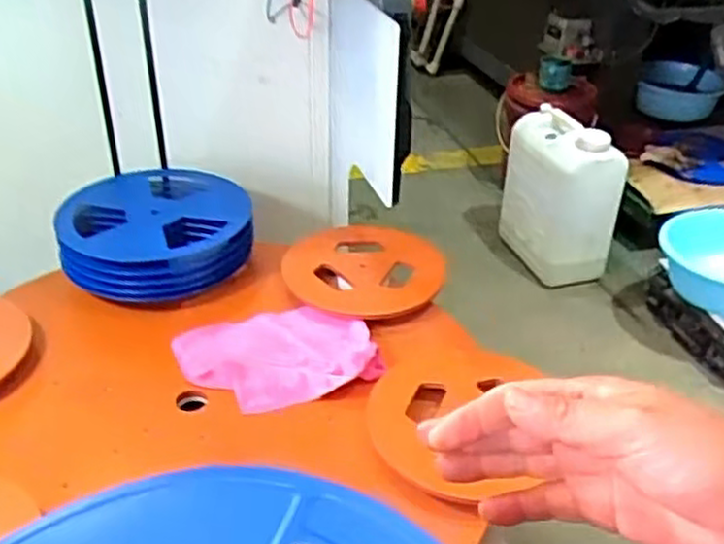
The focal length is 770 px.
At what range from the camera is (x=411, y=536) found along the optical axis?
319 millimetres

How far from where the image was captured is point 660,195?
82.06 inches

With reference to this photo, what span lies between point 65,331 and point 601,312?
4.396 feet

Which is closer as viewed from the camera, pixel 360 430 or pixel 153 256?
pixel 360 430

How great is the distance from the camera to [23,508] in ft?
2.908

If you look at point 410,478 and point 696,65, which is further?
point 696,65

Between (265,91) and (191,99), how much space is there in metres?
0.152

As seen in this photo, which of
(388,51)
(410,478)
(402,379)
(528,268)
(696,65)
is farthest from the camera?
(696,65)

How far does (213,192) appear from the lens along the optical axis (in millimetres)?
1353

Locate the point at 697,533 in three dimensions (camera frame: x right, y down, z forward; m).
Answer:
(0.140, 0.109, 0.322)

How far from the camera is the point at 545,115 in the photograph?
200.0cm

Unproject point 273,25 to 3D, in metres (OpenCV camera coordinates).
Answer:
(-0.155, -0.428, 1.344)

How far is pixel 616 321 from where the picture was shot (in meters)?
1.936

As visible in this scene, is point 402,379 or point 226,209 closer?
point 402,379

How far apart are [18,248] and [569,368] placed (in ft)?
4.239

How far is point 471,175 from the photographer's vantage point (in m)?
2.462

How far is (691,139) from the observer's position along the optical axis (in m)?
2.293

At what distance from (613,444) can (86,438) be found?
0.832 metres

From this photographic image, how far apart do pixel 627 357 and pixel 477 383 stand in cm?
99.0

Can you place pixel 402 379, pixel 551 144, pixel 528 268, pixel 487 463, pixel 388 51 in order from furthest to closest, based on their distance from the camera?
pixel 528 268, pixel 551 144, pixel 388 51, pixel 402 379, pixel 487 463

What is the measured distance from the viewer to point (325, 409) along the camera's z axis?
1044 millimetres

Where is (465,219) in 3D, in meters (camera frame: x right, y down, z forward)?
(0.304, -0.156, 2.271)

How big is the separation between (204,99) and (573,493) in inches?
50.53
